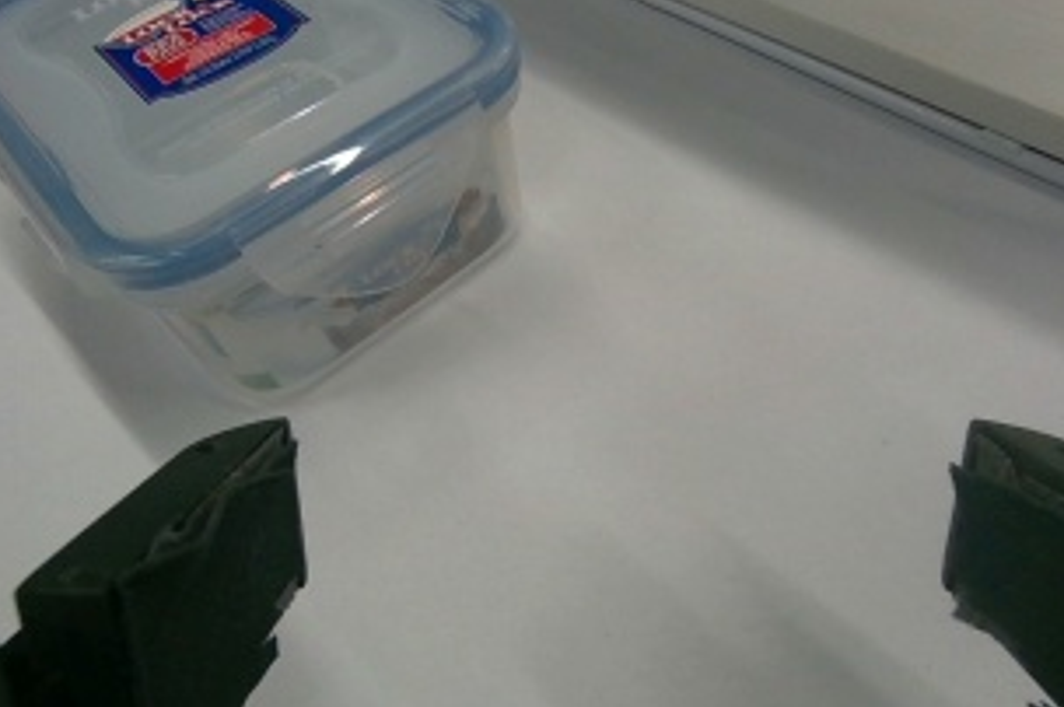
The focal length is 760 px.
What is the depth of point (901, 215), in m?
0.181
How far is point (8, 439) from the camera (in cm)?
17.1
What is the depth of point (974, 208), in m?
0.179
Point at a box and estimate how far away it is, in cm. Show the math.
Position in the image: (239, 152)
Edge pixels: (15, 199), (516, 199)
Size in pixels = 516 - 15 = 501 px
Physical size ≈ 10.1 cm
Depth = focal length · physical size / size in pixels = 760 · 10.1 / 501 = 15.3 cm
